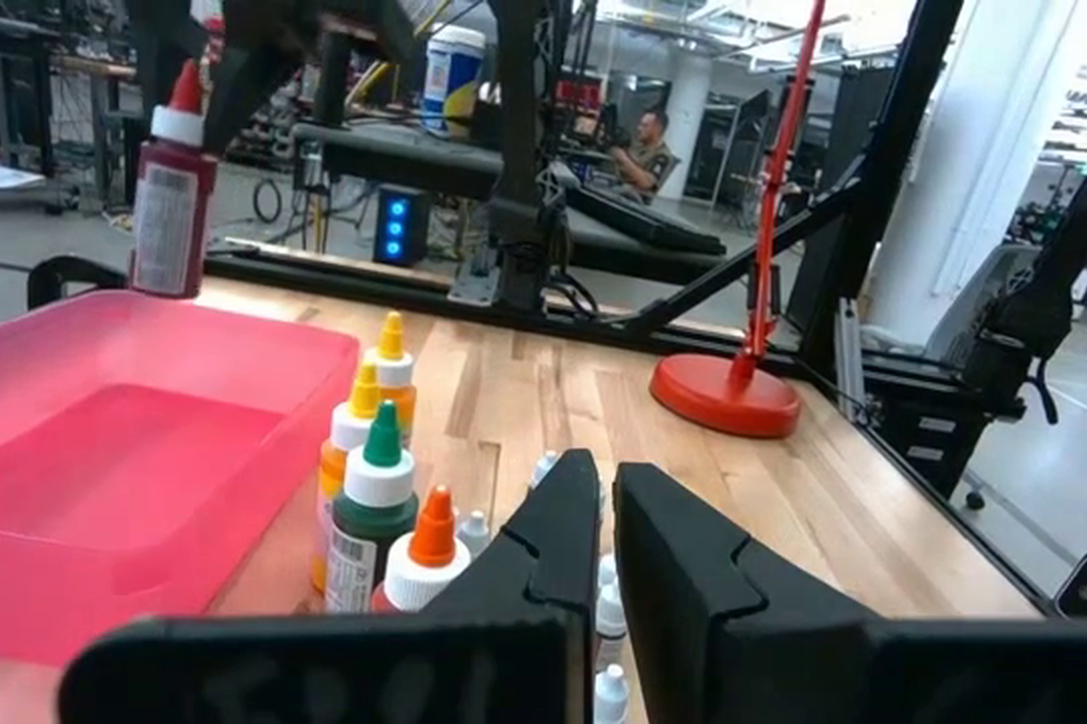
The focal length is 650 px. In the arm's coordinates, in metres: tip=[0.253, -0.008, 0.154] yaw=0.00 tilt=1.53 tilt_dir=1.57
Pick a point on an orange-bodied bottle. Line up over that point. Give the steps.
Orange-bodied bottle: pixel (353, 413)
Where the gripper would land: below the image
Error right in the image ≈ -0.086 m
Error up in the image ≈ 0.168 m
Image right, in the arm's axes = (cos(yaw), sin(yaw)) = (cos(0.00), sin(0.00)) = (1.000, 0.000)
Image up, in the arm's axes = (-sin(yaw), cos(yaw)) = (0.000, 1.000)
Move = error right × image right + error up × image up = -0.086 × (1.000, 0.000) + 0.168 × (0.000, 1.000) = (-0.086, 0.168) m
Goal = tip + move = (0.253, -0.008) + (-0.086, 0.168) = (0.167, 0.160) m
Distance to move = √((-0.086)² + 0.168²) = 0.189 m
Lined up before moving (within 0.02 m)? 0.189 ≥ 0.02, so no
